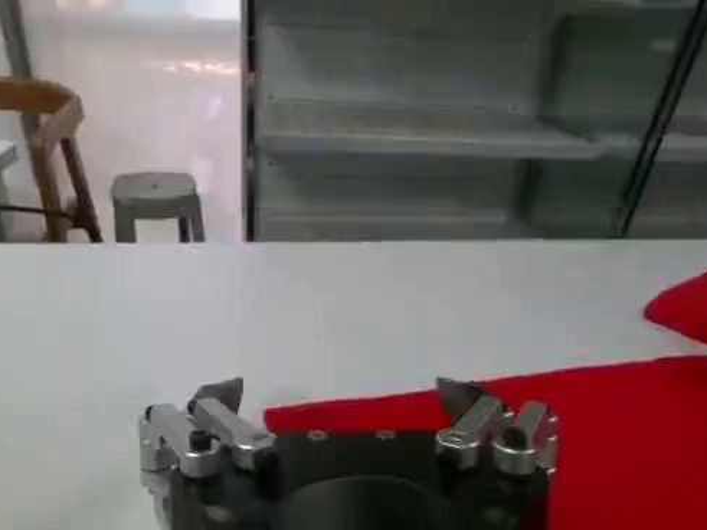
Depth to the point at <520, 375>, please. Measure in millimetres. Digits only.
317
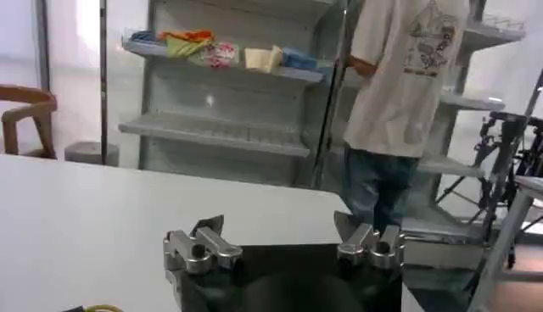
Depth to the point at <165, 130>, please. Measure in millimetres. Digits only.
1301
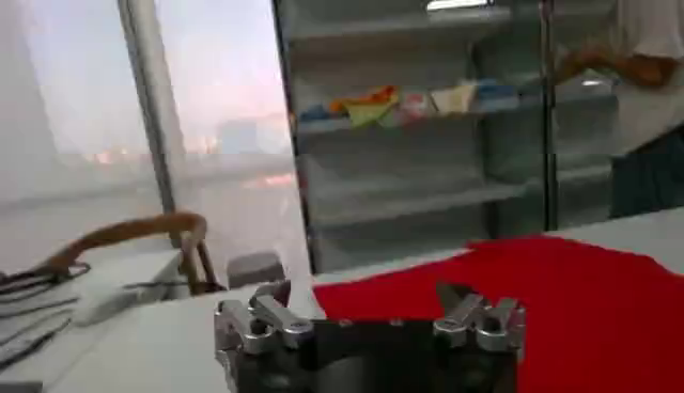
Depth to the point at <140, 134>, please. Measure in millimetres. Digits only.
1774
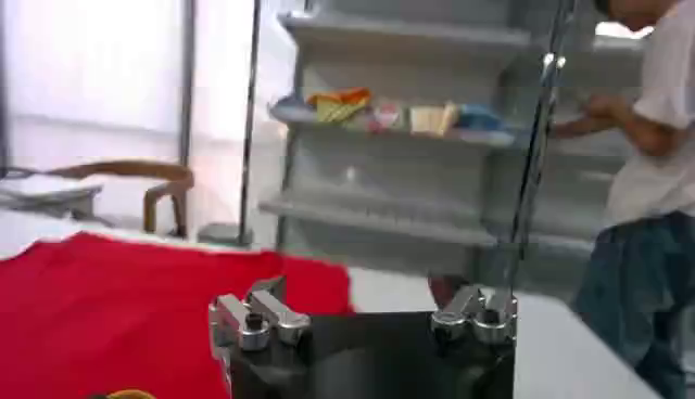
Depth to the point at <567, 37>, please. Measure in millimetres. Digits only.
1053
